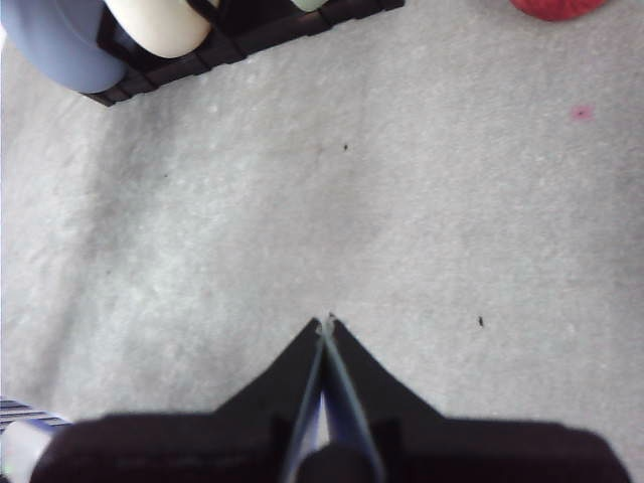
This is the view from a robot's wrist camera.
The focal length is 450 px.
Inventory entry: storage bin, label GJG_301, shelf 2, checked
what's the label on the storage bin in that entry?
It's GJG_301
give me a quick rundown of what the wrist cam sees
The camera looks down at a mostly empty grey surface with a few small dark specks and a pink spot. A dark rack-like holder with rounded blue, cream and pale green items is at the top left, and part of a red object shows at the top right. The dark gripper is at the bottom, with a partly visible white and blue item to its left.
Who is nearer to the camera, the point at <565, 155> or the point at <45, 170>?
The point at <565, 155>
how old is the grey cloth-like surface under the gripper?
The photo can't show how old it is.
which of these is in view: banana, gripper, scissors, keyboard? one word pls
Gripper
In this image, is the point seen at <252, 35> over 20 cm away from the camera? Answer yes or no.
Yes
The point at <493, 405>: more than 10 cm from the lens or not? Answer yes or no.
Yes
